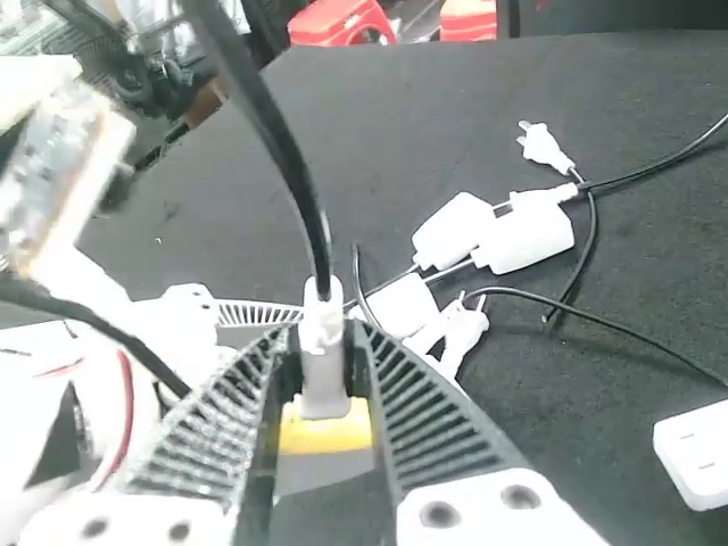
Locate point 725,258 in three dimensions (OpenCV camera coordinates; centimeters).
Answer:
(18.3, -0.3, 25.8)

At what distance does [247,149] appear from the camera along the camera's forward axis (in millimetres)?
582

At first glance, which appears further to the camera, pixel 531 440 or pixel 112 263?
pixel 112 263

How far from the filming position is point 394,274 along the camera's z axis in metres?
0.349

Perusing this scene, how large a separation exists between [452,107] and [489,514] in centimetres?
43.1

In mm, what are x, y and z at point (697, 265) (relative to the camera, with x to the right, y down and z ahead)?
(172, 0, 262)

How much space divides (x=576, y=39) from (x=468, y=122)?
0.406ft

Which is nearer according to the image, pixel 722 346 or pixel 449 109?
pixel 722 346

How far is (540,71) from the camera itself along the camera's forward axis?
1.440 feet

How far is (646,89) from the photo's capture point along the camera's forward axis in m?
0.366

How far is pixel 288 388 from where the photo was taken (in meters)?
0.119

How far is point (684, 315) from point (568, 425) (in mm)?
79

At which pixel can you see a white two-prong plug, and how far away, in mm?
(321,354), 121 mm

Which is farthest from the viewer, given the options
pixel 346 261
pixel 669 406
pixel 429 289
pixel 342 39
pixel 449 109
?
pixel 342 39

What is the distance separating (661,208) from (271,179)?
1.123ft

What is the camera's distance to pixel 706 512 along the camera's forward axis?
193mm

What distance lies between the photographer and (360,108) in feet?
1.753

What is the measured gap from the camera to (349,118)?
0.530m
